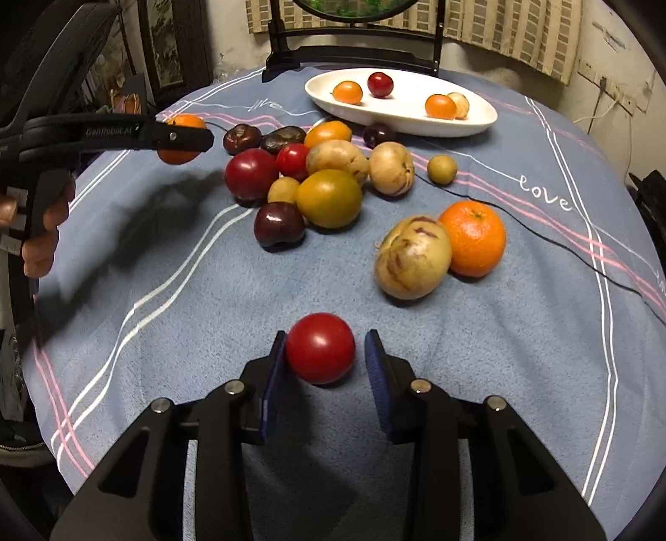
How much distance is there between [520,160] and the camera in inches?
8.87

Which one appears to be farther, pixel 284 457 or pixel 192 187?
pixel 192 187

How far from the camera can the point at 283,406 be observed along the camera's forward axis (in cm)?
10.8

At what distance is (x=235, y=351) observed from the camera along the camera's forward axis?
4.84 inches

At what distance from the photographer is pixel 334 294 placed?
143 millimetres

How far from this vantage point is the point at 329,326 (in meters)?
0.103

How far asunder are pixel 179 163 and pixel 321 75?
275mm

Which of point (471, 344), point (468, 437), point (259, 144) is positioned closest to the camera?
point (468, 437)

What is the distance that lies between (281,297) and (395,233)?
2.82 inches

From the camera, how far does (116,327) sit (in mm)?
128

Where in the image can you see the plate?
(400, 112)

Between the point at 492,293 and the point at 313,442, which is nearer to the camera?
the point at 313,442

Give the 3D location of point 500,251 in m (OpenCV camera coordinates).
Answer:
(0.097, -0.011, 0.126)

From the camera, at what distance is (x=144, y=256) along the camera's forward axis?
0.162 m

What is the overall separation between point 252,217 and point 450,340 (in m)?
0.154

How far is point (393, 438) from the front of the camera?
2.49 inches

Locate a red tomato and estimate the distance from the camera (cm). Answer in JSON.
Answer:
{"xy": [321, 348], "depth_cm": 9.8}

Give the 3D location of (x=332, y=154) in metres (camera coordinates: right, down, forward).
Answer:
(0.000, -0.079, 0.165)
